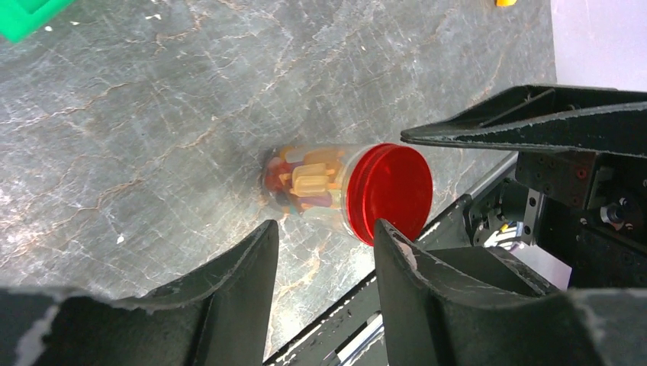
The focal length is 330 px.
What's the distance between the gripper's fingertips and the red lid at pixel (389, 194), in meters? Roughly 0.055m.
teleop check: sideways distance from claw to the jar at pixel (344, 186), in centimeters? Right by 1.1cm.
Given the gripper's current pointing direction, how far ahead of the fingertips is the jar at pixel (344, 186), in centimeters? Roughly 3.7cm.
